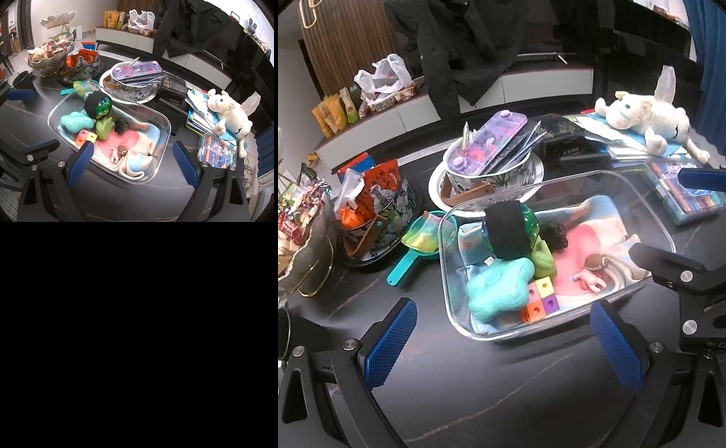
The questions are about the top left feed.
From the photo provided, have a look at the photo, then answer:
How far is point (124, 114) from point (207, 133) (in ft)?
0.837

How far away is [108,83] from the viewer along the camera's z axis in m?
0.330

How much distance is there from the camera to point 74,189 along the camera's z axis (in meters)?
0.164

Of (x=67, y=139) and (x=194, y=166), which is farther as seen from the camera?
(x=67, y=139)

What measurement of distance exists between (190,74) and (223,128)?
46.23 inches

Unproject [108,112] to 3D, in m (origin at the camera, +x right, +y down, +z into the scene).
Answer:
(-0.061, 0.003, 0.228)

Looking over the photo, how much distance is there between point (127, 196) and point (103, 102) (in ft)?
0.697

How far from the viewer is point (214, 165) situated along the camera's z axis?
8.14 inches

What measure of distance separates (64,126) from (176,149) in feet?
0.710

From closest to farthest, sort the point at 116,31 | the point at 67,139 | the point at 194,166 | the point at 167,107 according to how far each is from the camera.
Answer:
the point at 194,166, the point at 67,139, the point at 167,107, the point at 116,31

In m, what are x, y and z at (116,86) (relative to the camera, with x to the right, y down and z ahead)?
(-0.063, -0.075, 0.320)

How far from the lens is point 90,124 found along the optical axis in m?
0.216

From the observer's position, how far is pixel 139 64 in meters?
0.346

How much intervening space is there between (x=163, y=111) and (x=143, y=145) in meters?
0.132

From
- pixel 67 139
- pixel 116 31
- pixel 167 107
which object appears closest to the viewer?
pixel 67 139

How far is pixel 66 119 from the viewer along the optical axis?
0.193 meters

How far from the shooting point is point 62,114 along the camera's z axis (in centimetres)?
22.9

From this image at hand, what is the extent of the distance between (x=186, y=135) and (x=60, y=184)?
335mm

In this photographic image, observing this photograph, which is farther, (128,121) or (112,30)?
(112,30)

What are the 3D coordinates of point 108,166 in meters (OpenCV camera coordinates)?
(-0.056, 0.110, 0.185)

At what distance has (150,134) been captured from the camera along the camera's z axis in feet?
0.798

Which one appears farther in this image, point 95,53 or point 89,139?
point 95,53

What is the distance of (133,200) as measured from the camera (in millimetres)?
174
